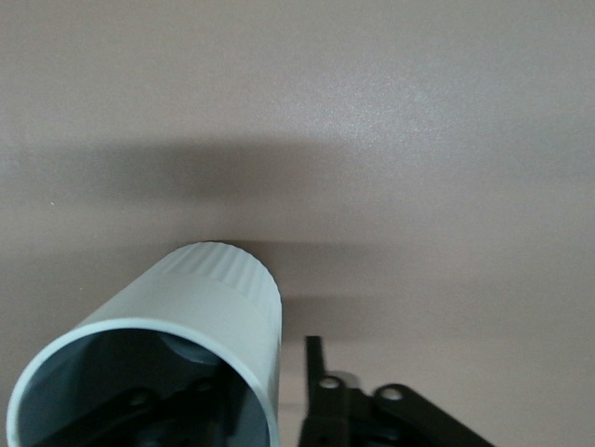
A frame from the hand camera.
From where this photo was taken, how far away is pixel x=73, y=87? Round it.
About 7 inches

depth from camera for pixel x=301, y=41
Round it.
About 7 inches

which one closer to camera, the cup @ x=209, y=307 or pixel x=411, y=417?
Pixel x=411, y=417

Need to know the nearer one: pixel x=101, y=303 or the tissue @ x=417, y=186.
No tissue in view

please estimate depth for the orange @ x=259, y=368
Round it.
Not in view

